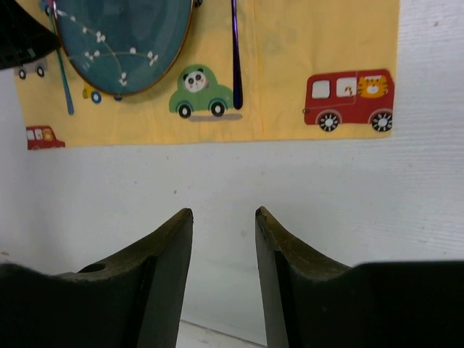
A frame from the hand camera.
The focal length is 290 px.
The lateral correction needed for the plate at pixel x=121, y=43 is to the left.
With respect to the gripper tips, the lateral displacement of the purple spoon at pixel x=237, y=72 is 1.1 centimeters to the right.
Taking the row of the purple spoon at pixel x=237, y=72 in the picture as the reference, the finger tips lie below it.
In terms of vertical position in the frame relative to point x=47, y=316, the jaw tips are further up.
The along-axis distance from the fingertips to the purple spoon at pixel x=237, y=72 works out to 20.6 centimeters.
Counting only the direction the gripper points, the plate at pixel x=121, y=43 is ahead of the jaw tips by 27.8 centimeters.
